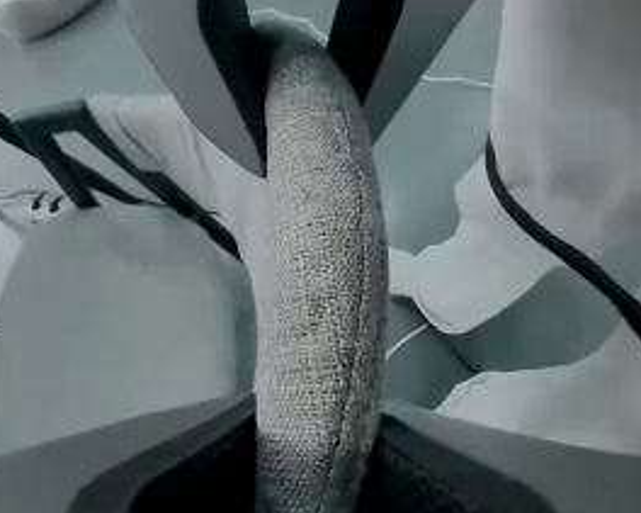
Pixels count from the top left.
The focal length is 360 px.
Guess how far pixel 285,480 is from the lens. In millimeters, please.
Around 82 millimeters
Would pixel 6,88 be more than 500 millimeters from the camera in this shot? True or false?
True
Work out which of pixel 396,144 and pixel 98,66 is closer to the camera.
Pixel 396,144
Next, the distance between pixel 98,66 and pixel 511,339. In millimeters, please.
Around 1785 millimeters
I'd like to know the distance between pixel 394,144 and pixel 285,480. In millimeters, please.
Around 1024 millimeters
